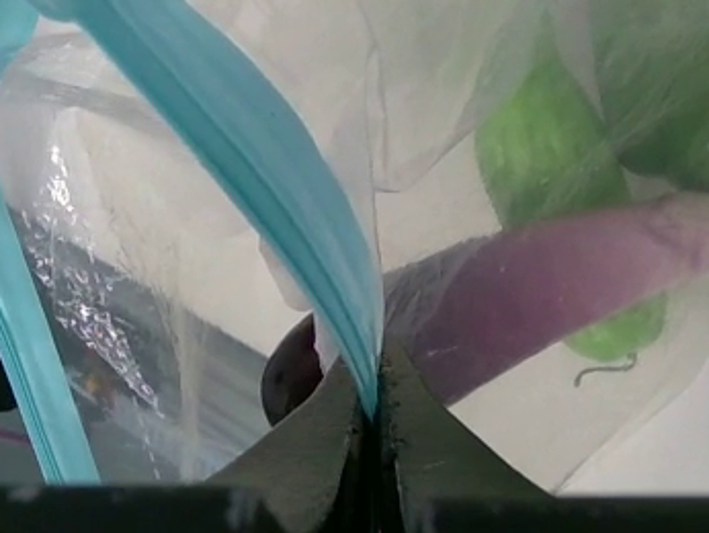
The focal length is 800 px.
<question>Work out how far the surface at (408, 423) is from the camera's viewpoint.
A) 0.111 m B) 0.056 m</question>
<answer>A) 0.111 m</answer>
<question>Find the distance between the surface at (345, 322) and the camera.
A) 0.062 m B) 0.088 m C) 0.125 m</question>
<answer>C) 0.125 m</answer>
<question>What distance separates the surface at (599, 347) from the camera?
A) 0.761 m B) 1.593 m C) 0.364 m D) 0.174 m</question>
<answer>C) 0.364 m</answer>
<question>what is distance between the surface at (599, 347) and the surface at (345, 322)
A) 0.150 m B) 0.266 m</question>
<answer>B) 0.266 m</answer>
<question>How far does the surface at (578, 474) lie from the point of view of this shot?
A) 0.206 m B) 0.403 m</question>
<answer>B) 0.403 m</answer>
<question>Give me the range from the camera to the surface at (326, 50).
A) 0.189 m B) 0.362 m</question>
<answer>B) 0.362 m</answer>
